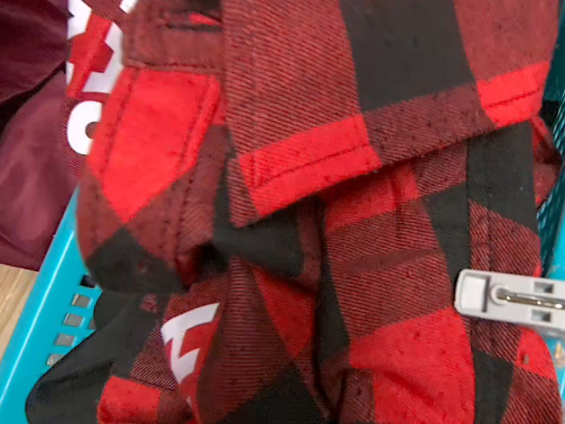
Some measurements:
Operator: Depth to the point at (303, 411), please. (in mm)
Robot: 137 millimetres
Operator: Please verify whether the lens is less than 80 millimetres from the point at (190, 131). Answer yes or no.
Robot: no
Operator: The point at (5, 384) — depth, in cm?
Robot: 26 centimetres
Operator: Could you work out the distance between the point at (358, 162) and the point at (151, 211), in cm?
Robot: 6 centimetres
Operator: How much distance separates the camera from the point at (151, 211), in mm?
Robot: 120 millimetres
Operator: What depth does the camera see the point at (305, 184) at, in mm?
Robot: 126 millimetres
